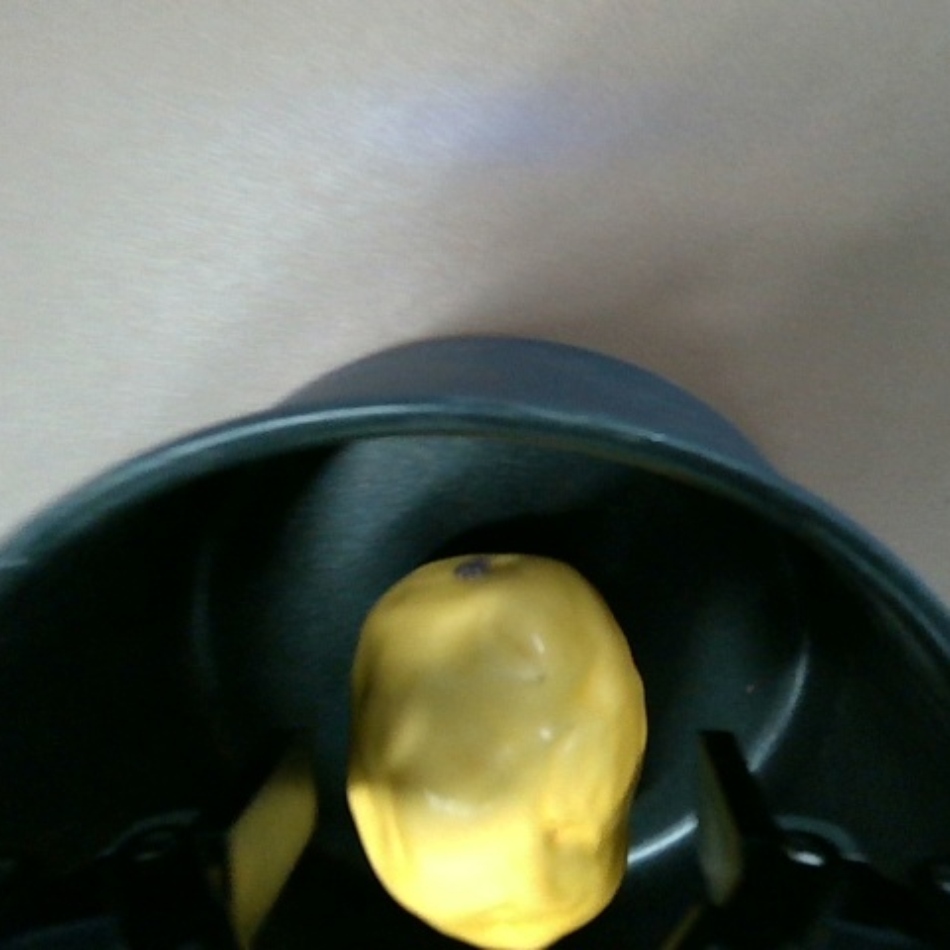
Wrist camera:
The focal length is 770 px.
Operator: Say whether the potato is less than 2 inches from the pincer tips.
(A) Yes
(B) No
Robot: A
